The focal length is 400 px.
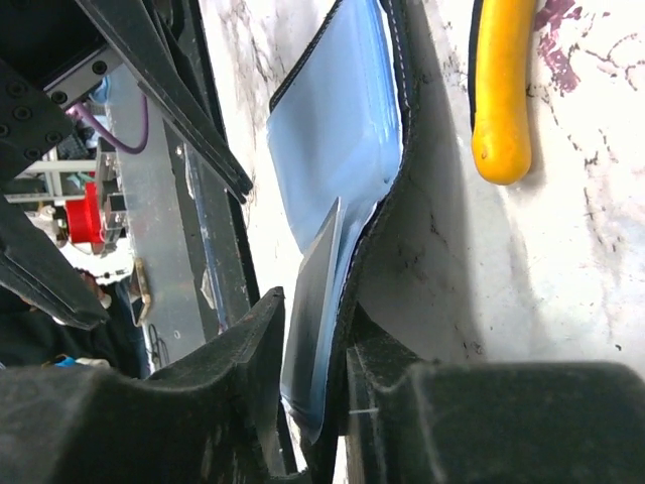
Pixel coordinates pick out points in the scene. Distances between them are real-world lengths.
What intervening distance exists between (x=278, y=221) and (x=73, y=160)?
6.691 ft

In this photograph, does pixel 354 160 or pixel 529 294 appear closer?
pixel 529 294

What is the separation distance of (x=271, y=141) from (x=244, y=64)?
68 millimetres

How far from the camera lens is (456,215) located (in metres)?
0.122

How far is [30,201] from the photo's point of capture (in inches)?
79.88

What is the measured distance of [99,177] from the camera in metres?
0.842

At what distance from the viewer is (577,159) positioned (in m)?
0.091

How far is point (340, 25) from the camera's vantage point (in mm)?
135

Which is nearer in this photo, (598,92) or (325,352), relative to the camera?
(598,92)

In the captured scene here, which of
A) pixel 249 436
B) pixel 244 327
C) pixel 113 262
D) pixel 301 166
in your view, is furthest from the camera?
pixel 113 262

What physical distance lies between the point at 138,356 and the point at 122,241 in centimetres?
30.5

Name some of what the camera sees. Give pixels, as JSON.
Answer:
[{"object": "card", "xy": [307, 292]}]

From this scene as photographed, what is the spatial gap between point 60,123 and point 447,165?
14.9 centimetres

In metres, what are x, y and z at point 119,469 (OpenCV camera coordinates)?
(-0.021, 0.023, 0.040)

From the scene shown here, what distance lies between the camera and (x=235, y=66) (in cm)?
24.5

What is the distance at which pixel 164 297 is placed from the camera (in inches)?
21.03

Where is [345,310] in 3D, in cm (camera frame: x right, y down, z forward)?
(0.5, 1.8, 10.8)

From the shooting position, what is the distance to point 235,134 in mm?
259
